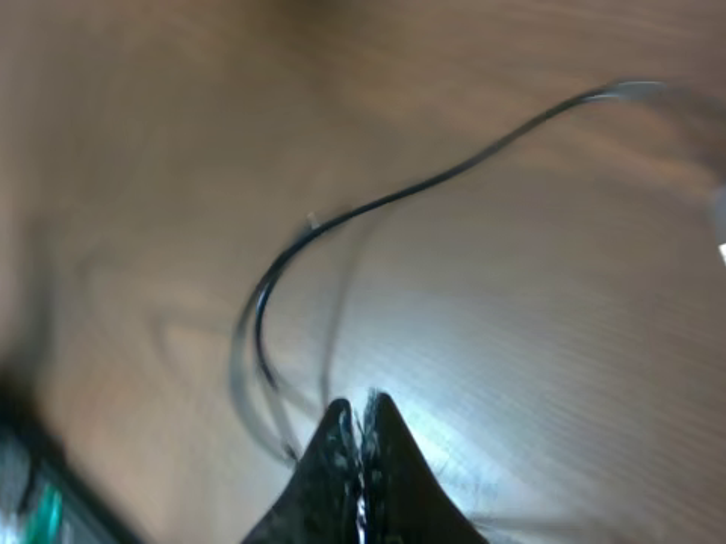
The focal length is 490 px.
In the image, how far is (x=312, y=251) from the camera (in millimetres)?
341

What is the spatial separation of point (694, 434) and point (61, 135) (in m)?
0.560

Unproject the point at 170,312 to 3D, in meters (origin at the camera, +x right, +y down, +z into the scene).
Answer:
(-0.157, 0.033, 0.394)

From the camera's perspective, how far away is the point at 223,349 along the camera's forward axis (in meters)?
0.367

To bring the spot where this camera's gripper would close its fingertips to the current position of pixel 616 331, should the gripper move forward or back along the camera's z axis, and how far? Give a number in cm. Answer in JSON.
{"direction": "forward", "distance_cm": 16.3}

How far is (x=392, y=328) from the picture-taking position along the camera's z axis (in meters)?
0.311

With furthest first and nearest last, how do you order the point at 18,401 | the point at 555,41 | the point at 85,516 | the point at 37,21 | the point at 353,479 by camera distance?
the point at 37,21
the point at 18,401
the point at 85,516
the point at 555,41
the point at 353,479

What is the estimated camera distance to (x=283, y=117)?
0.360 metres

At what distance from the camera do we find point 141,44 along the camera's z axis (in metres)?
0.434

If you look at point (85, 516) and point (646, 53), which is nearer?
point (646, 53)

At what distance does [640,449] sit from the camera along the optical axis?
24.9cm

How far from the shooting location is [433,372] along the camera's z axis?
0.976 ft

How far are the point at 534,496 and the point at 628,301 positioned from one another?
0.380 feet

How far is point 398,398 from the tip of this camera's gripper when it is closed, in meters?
0.217

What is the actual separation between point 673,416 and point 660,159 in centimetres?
13.0

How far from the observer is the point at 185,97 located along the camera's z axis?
1.327 ft

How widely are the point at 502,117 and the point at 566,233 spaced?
7.9 cm

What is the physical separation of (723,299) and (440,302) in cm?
14.0

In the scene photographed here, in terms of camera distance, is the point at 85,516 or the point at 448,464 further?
the point at 85,516

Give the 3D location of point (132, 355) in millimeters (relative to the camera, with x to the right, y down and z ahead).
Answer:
(-195, 71, 409)

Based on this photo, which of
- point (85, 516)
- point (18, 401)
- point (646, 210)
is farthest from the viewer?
point (18, 401)

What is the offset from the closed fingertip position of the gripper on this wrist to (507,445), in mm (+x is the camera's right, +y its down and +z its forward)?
(84, 62, 181)

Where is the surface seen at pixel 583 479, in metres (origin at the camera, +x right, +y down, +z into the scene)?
(0.115, 0.109, 0.259)

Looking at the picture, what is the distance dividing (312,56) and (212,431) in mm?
287

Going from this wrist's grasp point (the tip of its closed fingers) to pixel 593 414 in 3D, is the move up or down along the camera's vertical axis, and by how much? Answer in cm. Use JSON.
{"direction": "down", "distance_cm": 4.0}

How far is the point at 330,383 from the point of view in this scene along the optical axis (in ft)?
1.070

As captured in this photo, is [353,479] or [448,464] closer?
[353,479]
